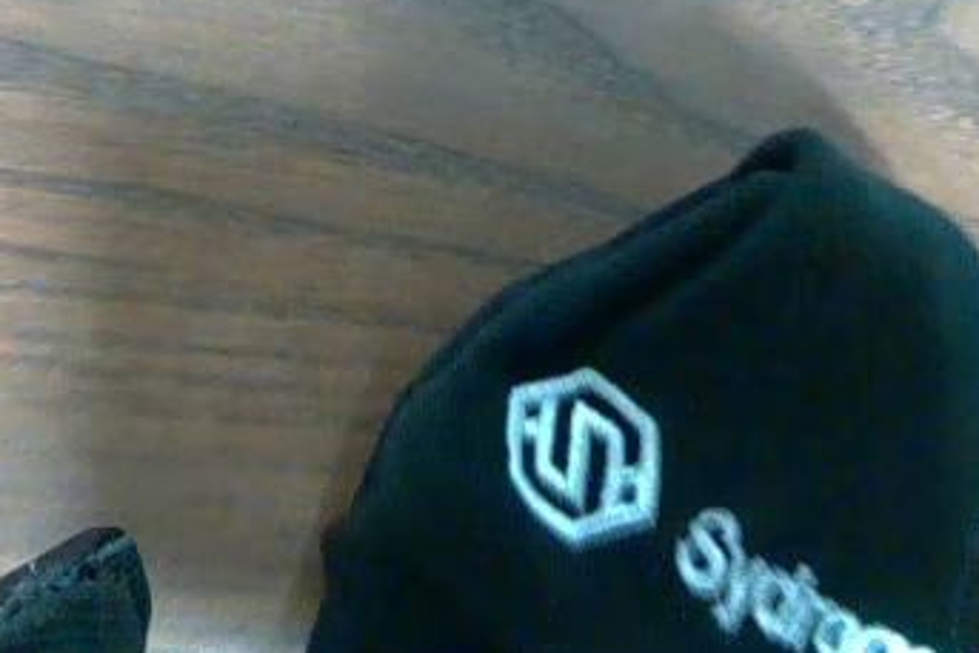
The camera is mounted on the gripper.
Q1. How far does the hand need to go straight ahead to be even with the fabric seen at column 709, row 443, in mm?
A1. approx. 33 millimeters

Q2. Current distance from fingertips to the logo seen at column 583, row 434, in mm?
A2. approx. 33 millimeters

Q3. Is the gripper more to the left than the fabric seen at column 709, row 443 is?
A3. yes

